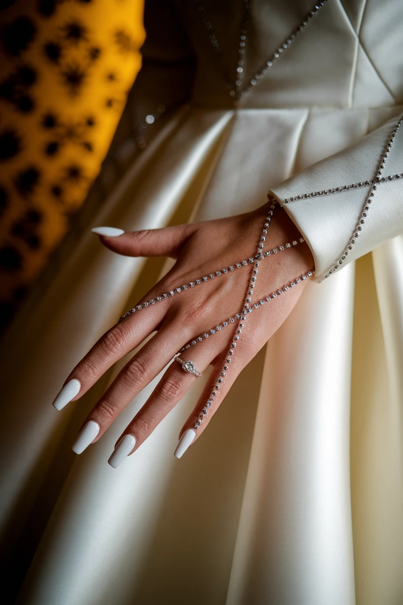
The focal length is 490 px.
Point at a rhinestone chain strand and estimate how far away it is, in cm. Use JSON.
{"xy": [242, 315], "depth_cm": 28.3}
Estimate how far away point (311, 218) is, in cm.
28.4
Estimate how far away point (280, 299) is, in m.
0.29
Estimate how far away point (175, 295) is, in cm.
28.8
